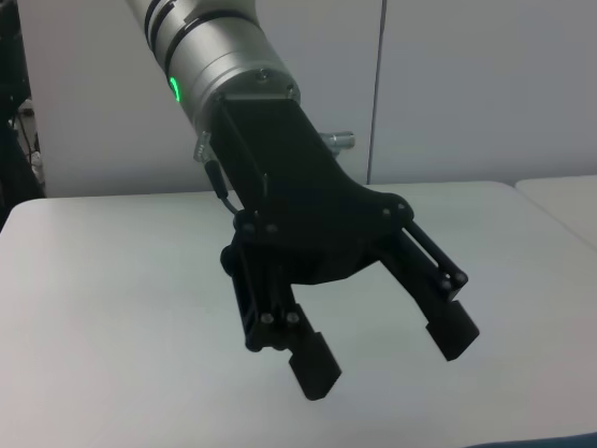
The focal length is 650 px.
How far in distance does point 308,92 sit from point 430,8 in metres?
0.168

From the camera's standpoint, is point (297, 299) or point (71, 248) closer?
point (297, 299)

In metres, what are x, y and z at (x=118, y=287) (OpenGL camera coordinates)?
(-0.160, -0.056, -0.578)

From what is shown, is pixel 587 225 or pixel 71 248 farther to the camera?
pixel 587 225

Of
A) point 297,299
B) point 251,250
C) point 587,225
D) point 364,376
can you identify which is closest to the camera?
point 251,250

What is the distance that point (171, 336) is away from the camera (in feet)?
1.682

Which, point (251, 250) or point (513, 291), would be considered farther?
point (513, 291)

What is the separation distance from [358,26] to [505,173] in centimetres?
28.3

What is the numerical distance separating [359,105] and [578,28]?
27.7 cm

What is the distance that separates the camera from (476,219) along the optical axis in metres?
0.733

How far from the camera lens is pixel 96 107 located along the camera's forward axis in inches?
29.57

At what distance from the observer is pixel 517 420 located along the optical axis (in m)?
0.439

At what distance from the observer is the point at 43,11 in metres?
0.698

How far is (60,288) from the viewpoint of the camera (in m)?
0.572

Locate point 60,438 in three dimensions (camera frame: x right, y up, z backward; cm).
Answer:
(-15.0, -13.5, -41.0)

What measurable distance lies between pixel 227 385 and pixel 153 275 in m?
0.173

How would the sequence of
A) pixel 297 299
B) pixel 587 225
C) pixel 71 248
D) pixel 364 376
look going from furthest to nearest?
pixel 587 225, pixel 71 248, pixel 297 299, pixel 364 376

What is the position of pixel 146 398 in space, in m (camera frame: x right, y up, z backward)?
(-0.104, -0.120, -0.447)

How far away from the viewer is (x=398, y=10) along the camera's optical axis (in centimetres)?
75.4

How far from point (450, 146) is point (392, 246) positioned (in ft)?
1.865

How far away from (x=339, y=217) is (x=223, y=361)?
23.9 centimetres

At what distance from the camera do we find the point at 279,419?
43.2 cm

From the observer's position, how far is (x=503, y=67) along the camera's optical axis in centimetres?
80.3
